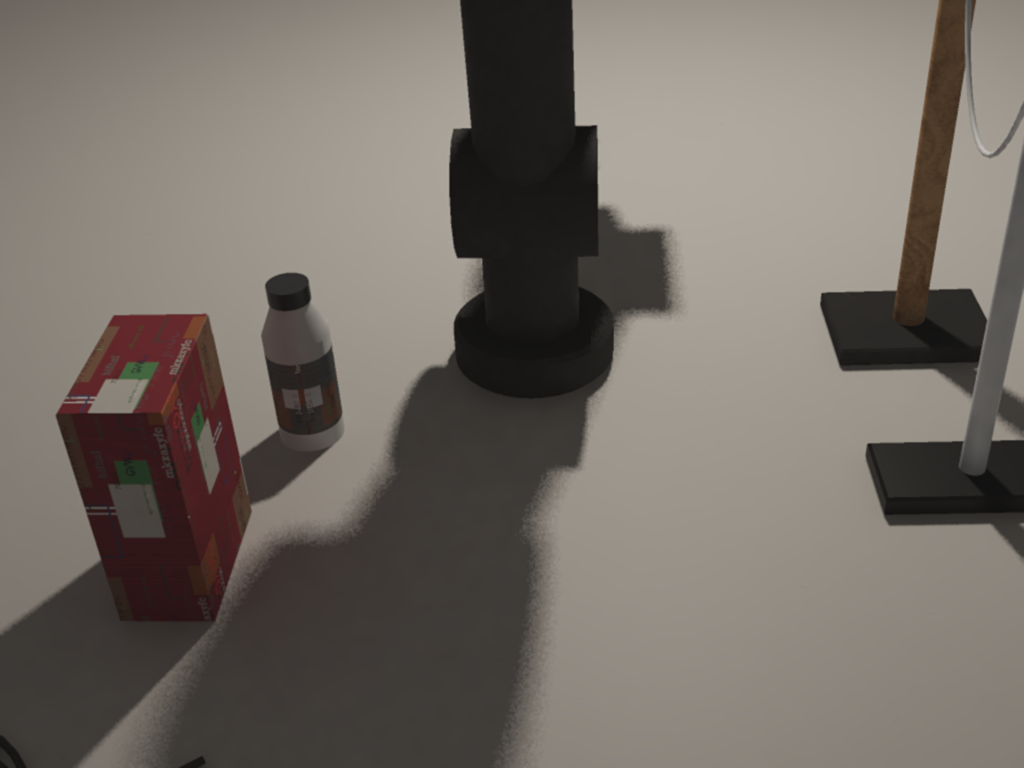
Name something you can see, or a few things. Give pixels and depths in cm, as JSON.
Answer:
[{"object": "box", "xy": [158, 466], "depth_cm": 71.3}]

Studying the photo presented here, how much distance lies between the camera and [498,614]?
0.78 metres

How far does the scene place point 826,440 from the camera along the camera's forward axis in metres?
0.90

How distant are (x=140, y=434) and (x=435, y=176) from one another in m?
0.64

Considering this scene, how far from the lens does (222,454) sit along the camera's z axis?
0.80 metres

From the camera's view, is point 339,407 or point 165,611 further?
point 339,407

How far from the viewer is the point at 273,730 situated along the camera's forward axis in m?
0.71

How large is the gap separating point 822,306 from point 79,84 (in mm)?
972

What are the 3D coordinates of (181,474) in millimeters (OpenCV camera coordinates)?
(-188, 51, 723)

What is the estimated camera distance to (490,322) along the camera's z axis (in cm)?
97.2

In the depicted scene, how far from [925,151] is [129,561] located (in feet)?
2.00

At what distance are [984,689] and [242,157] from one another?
0.93 m

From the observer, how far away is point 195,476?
2.452 feet

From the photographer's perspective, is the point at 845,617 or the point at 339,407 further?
the point at 339,407

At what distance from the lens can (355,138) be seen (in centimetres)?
136.8

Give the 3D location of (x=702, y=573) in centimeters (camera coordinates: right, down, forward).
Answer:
(11.9, 11.9, 79.8)

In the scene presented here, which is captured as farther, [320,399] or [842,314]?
[842,314]

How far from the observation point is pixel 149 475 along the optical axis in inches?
28.24
